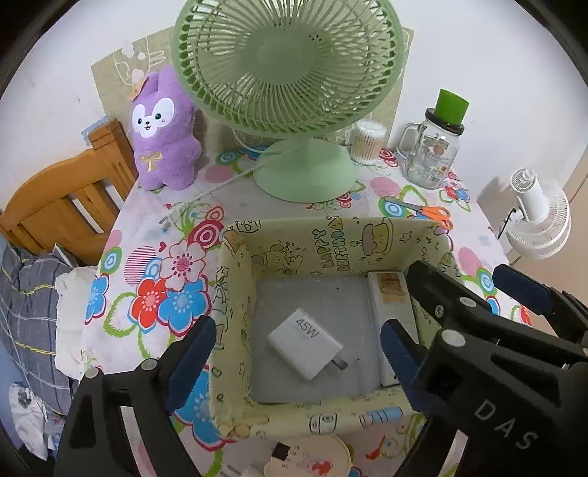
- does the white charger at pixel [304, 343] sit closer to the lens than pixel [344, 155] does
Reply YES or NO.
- YES
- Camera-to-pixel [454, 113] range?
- 23.3 cm
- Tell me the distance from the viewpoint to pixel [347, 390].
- 18.9 cm
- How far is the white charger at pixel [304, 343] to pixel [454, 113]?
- 38.4 cm
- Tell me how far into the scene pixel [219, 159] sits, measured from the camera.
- 39.6 cm
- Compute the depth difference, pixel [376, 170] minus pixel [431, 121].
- 11.9 cm
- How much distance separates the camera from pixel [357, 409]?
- 11.6 cm
